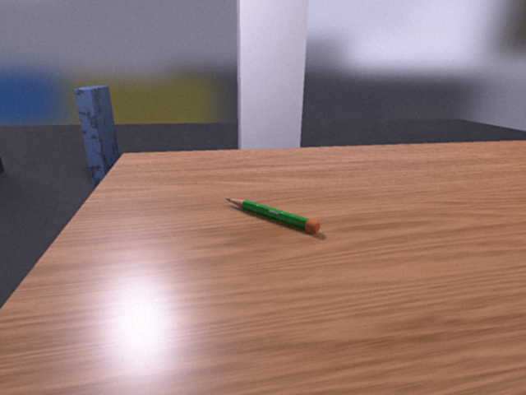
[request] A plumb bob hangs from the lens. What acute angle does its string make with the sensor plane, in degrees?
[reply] about 22 deg
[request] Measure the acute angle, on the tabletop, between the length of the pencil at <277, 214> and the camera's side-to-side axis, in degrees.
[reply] about 36 deg
